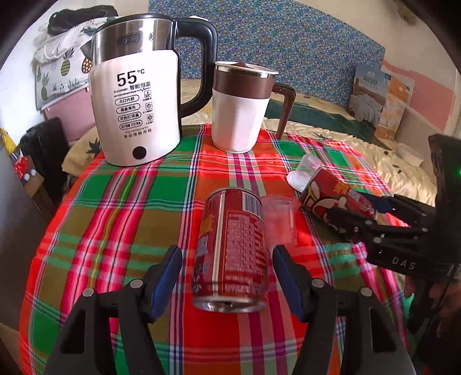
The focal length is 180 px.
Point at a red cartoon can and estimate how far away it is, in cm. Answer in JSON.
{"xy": [229, 280], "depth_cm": 9.0}
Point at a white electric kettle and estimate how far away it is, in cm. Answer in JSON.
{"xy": [135, 74], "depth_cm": 14.7}
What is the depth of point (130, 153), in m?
0.217
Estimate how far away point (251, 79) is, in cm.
18.2
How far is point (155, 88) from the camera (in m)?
0.176
